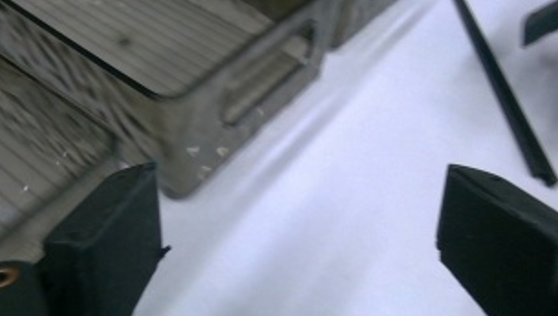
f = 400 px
Question: is the spot at pixel (x=213, y=223) further away than 30 cm from cam
Answer: no

Question: Between the spot at pixel (x=213, y=223) and the spot at pixel (x=463, y=66), what's the distance? I need it in centimeters. Round it.
Answer: about 24 cm

Question: Along the viewing direction, how far away is the spot at pixel (x=222, y=209)? I need it in centimeters. Round it.
Answer: about 21 cm

Question: Which would the camera see as farther away: the spot at pixel (x=163, y=75) or the spot at pixel (x=361, y=240)?
Answer: the spot at pixel (x=163, y=75)

Question: Check whether the distance from the camera to the spot at pixel (x=416, y=21) exceeds 60 cm.
Answer: no

